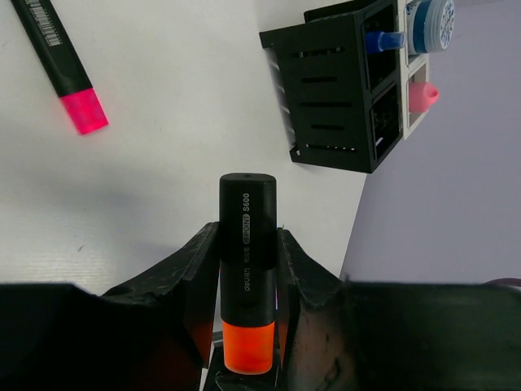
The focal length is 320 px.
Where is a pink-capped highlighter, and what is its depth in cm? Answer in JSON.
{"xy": [61, 61], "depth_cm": 23.9}
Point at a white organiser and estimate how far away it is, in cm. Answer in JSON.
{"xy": [413, 121], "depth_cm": 48.7}
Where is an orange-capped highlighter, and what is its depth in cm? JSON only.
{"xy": [248, 221], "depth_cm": 13.3}
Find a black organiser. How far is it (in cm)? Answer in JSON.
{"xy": [326, 98], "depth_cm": 38.7}
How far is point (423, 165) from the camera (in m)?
0.669
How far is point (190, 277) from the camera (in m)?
0.085
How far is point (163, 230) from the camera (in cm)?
35.0
